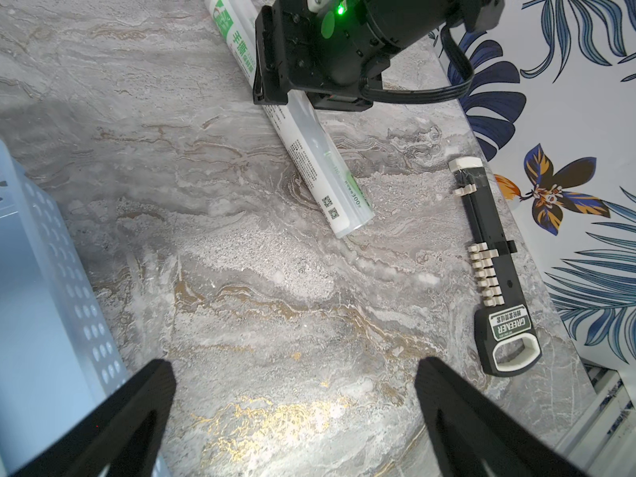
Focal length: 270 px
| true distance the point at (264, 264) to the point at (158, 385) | 0.190 metres |
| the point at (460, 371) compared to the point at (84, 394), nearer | The point at (84, 394) |
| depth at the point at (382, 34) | 0.172 metres |
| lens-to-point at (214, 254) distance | 0.257 metres |
